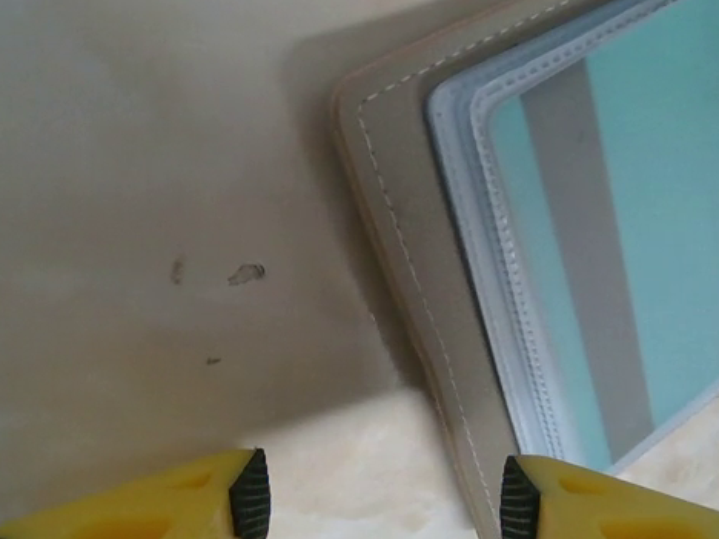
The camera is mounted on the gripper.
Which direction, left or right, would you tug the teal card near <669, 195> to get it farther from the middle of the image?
right
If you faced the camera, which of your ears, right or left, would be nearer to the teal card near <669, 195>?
left
